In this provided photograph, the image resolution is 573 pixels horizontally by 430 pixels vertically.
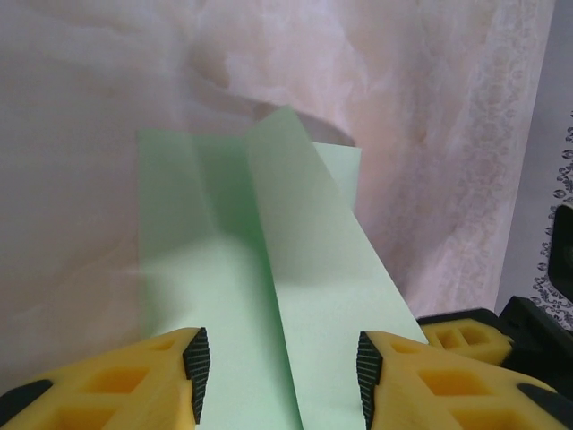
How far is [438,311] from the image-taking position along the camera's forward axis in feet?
1.007

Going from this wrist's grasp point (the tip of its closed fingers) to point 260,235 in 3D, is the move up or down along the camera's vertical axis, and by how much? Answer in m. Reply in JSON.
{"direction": "up", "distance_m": 0.028}

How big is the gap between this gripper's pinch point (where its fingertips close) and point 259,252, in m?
0.038

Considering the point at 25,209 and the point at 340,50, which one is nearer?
the point at 25,209

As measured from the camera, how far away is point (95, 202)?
0.261 feet

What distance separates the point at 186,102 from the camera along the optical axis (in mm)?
92

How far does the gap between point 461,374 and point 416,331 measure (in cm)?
5.5

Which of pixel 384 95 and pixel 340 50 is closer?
pixel 340 50

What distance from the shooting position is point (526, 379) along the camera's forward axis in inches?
2.60

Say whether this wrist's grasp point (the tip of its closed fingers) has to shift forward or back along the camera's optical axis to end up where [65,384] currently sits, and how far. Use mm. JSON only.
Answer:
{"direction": "back", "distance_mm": 31}

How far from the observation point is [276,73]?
0.113 meters

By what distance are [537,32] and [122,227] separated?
1.671 ft

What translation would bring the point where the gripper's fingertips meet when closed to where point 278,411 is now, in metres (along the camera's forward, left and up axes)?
(0.055, 0.002, -0.048)

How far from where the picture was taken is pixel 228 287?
0.115 m

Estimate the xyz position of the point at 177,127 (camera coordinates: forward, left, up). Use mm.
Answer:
(91, 27, 24)

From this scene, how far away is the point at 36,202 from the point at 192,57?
0.051 meters

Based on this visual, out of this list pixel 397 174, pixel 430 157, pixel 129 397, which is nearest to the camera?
pixel 129 397

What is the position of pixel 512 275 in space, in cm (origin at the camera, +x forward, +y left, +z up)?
(58.8, -39.1, -9.7)

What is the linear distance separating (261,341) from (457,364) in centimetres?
7.7

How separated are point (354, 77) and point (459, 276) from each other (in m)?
0.267

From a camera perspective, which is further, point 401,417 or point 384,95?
point 384,95

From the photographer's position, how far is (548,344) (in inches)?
5.93

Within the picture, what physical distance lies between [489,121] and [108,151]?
0.336 meters

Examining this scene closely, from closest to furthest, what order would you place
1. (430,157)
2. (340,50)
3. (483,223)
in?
(340,50)
(430,157)
(483,223)

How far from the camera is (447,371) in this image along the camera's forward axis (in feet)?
0.231

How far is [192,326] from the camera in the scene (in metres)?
0.107

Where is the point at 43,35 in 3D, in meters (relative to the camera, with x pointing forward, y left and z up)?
(0.067, 0.046, 0.035)
